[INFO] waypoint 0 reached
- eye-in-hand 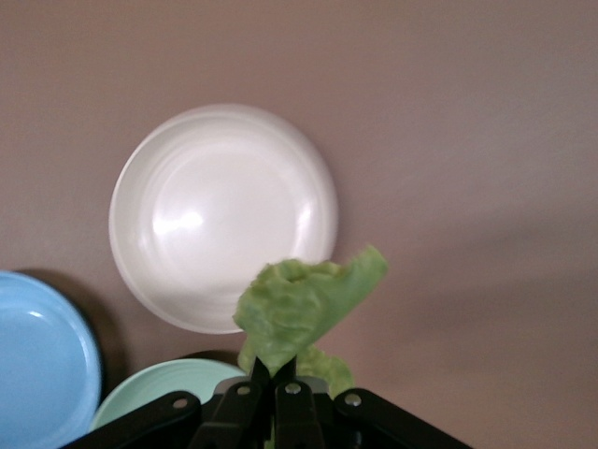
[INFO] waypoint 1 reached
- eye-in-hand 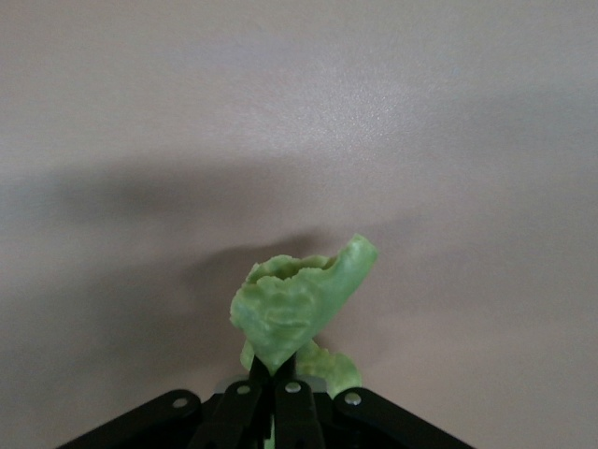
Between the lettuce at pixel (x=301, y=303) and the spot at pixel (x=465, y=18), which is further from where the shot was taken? That would be the spot at pixel (x=465, y=18).
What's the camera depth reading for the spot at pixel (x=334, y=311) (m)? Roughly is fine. Looks like 0.13 metres.
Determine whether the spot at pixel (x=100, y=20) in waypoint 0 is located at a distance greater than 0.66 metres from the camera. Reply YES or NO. NO.
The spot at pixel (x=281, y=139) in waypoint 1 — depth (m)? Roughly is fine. 0.17 metres.
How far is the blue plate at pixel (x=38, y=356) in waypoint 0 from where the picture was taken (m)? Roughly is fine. Roughly 0.34 metres from the viewpoint.
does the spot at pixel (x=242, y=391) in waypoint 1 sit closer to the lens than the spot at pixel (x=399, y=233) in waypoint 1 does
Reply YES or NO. YES.
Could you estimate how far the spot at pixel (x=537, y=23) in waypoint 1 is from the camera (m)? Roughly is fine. Roughly 0.18 metres.
